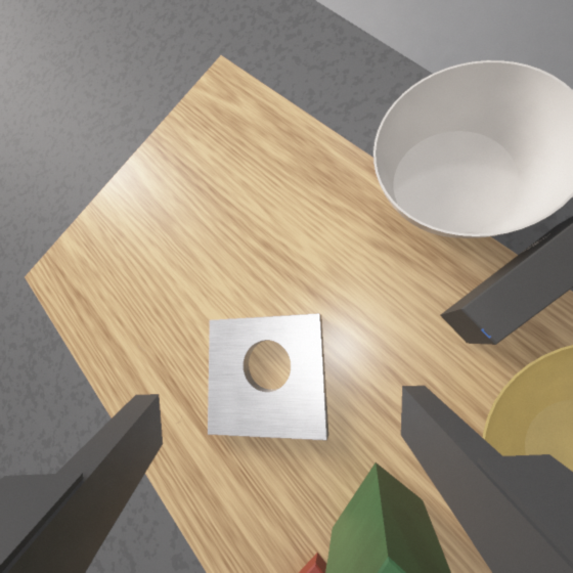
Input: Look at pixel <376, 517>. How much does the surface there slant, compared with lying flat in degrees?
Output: 90°.
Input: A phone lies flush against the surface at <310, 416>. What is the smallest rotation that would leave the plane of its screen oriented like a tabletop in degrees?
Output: 0°.
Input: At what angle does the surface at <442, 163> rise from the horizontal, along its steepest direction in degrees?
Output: 0°.
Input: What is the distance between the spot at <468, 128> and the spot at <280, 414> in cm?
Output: 24.8cm.
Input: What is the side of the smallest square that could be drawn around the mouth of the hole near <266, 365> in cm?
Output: 3.7cm.
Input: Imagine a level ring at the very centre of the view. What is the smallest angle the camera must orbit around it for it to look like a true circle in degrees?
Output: 18°.
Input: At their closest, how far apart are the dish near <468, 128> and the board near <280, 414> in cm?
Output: 8.5cm.
